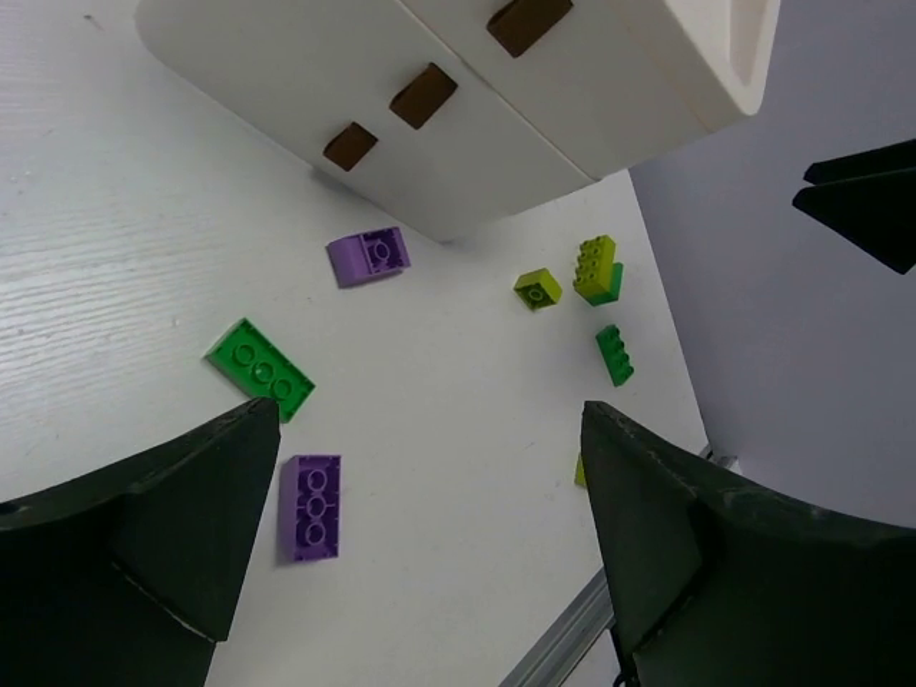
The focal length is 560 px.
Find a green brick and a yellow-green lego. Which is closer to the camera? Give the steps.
Green brick: pixel (244, 354), depth ≈ 34.2 cm
Yellow-green lego: pixel (536, 286), depth ≈ 53.3 cm
Depths: 34.2 < 53.3
Closer: green brick
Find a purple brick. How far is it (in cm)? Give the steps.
Location: (309, 478)
Opposite edges: (309, 455), (309, 560)
Size in the image = 560 - 455 = 105 px
Actual size ≈ 6.3 cm
Distance from the camera = focal length × actual size / size in the image = 560 × 6.3 / 105 = 33.6 cm
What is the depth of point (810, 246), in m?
0.676
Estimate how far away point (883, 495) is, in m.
0.707
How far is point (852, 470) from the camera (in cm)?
72.2
